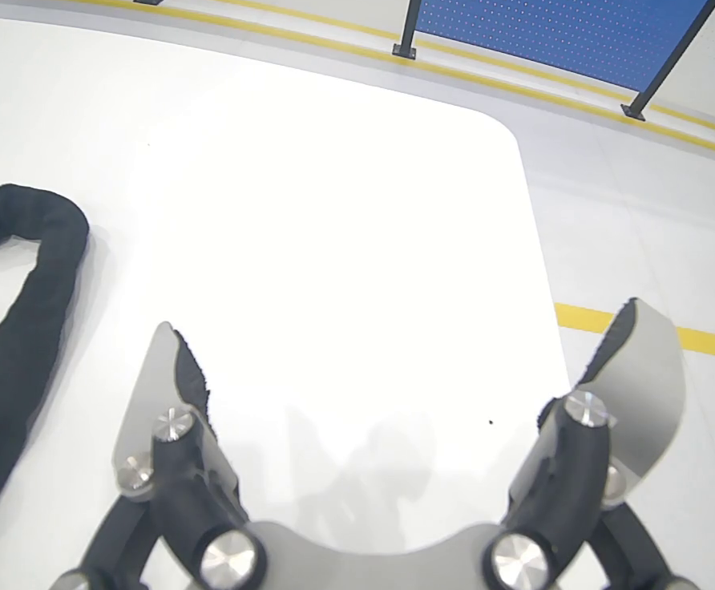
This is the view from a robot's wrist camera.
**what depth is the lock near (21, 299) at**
211 millimetres

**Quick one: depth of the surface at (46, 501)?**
171 millimetres

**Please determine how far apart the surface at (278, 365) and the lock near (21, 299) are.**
145 millimetres

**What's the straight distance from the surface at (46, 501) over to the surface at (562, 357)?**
296 millimetres

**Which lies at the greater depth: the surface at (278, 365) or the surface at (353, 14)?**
the surface at (353, 14)

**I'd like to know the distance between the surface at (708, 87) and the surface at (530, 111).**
1133 millimetres

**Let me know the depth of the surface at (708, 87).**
2047 millimetres

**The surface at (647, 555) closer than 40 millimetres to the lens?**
no

